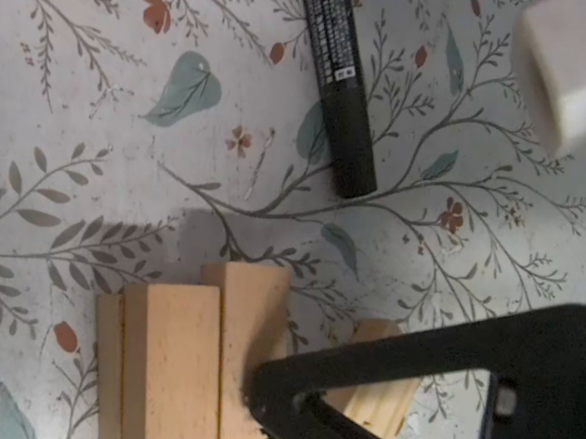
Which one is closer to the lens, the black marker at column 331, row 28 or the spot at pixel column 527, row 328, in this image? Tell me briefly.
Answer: The spot at pixel column 527, row 328.
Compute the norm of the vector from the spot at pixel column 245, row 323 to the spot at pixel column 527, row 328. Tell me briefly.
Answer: Straight line: 7.0 centimetres.
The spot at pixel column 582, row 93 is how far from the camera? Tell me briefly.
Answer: The camera is 15.2 centimetres from the spot at pixel column 582, row 93.
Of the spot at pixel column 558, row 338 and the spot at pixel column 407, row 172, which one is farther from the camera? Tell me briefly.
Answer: Probably the spot at pixel column 407, row 172.
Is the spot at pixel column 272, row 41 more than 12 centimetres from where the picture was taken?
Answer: Yep
